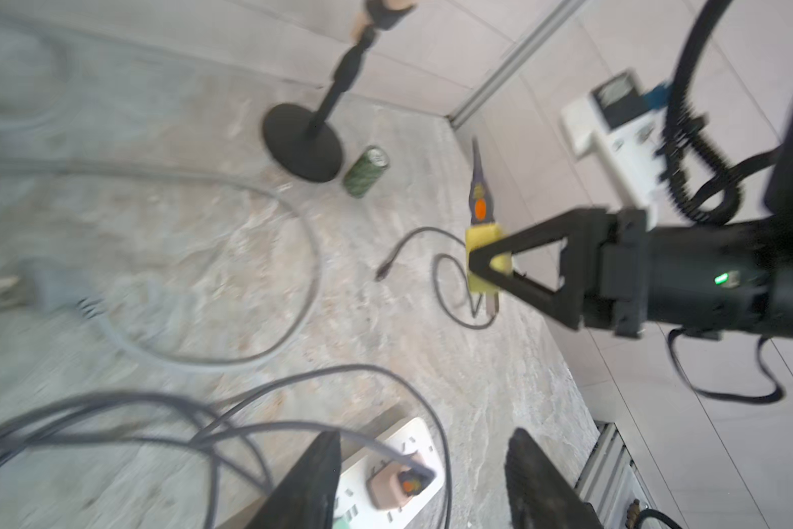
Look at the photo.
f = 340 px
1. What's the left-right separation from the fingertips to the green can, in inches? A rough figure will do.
3 inches to the left.
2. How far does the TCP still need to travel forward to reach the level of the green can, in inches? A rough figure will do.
Approximately 15 inches.
